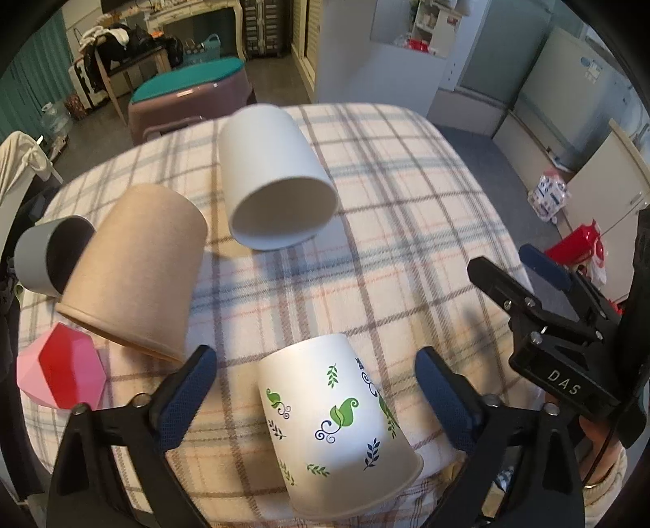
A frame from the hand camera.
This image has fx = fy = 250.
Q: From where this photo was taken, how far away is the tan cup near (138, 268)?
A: About 3.9 inches
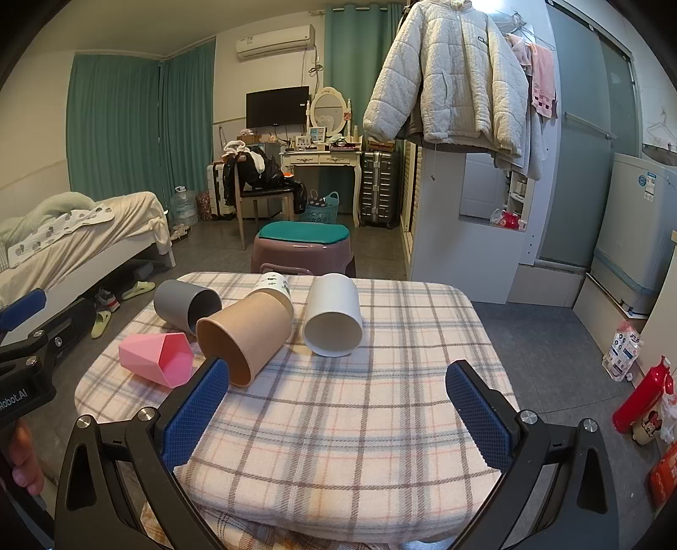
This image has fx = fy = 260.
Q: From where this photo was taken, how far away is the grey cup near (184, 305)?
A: About 12.1 inches
